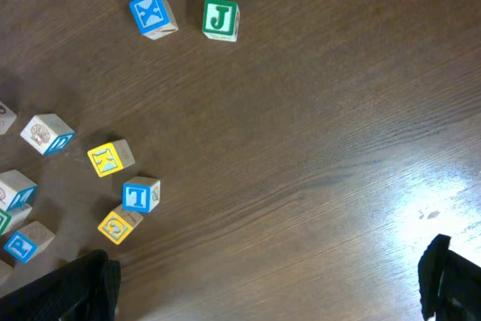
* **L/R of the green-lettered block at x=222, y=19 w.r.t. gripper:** left
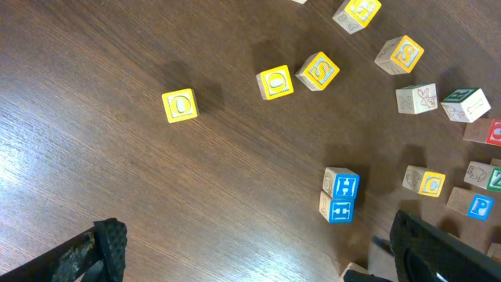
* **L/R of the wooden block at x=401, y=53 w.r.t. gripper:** right
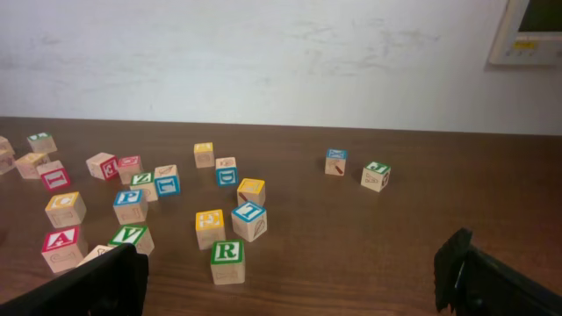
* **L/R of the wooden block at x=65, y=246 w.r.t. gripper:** left
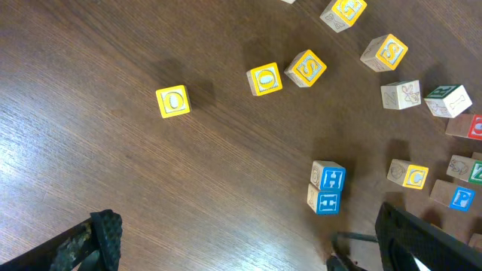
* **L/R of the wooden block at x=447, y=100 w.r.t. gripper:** right
